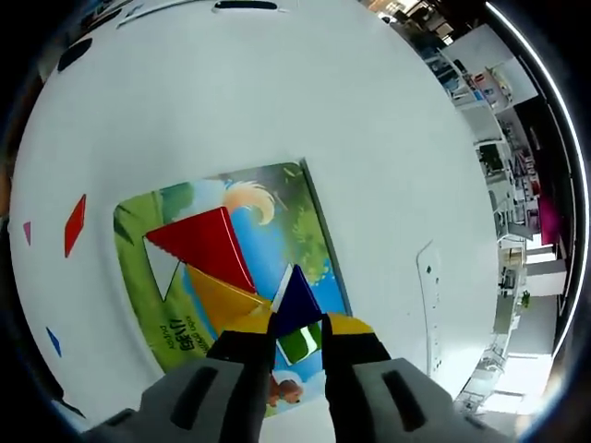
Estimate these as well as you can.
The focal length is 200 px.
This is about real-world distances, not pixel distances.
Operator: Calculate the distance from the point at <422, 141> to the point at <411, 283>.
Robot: around 24.4cm
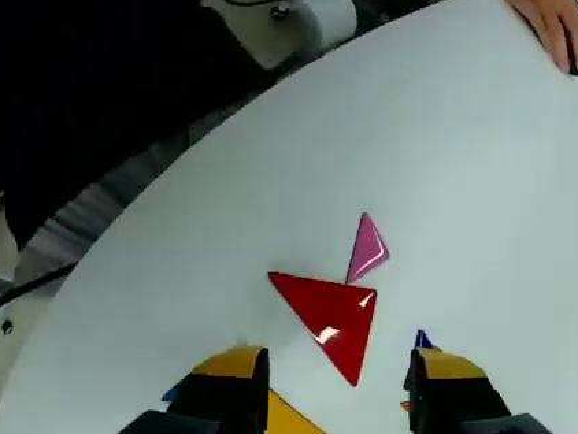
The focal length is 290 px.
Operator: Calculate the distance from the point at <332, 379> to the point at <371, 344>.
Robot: around 3.1cm
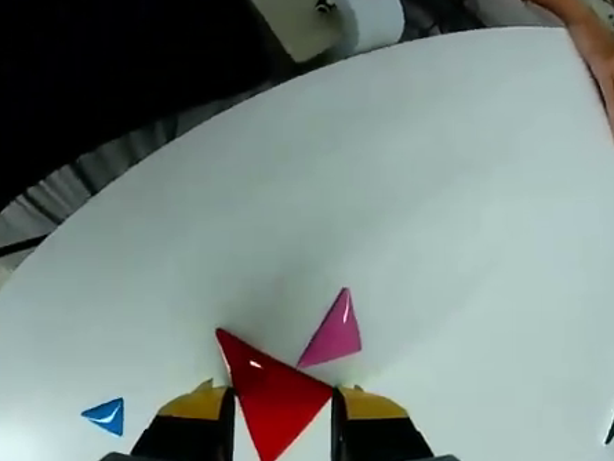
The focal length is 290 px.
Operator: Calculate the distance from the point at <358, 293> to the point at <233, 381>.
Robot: around 6.6cm
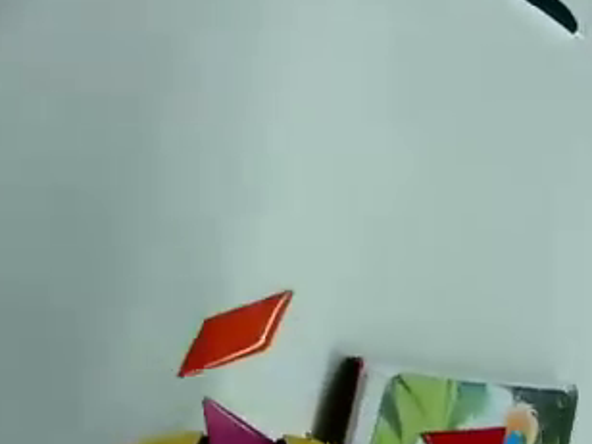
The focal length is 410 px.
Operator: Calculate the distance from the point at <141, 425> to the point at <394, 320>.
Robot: around 13.7cm
